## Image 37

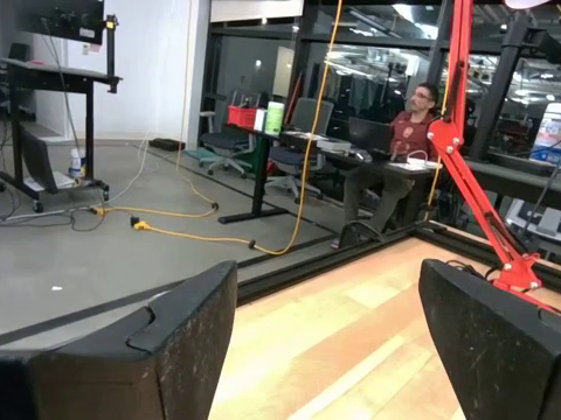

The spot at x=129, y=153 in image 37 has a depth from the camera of 14.6 ft.
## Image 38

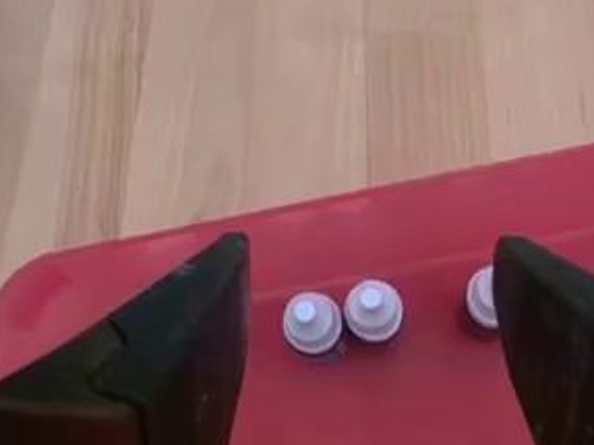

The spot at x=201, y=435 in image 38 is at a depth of 0.3 ft.
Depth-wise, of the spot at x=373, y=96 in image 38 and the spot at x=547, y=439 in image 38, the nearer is the spot at x=547, y=439 in image 38.
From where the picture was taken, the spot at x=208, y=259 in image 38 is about 0.3 ft away.
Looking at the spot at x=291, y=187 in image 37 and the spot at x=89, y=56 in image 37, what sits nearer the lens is the spot at x=89, y=56 in image 37.
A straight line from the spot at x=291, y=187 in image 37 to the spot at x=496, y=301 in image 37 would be 11.8 ft long.
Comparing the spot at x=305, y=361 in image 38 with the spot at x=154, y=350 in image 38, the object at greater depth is the spot at x=305, y=361 in image 38.
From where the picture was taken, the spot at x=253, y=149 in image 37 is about 11.9 ft away.
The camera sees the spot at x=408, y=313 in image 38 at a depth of 0.8 ft.
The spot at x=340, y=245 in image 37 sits 2.4 ft from the camera.
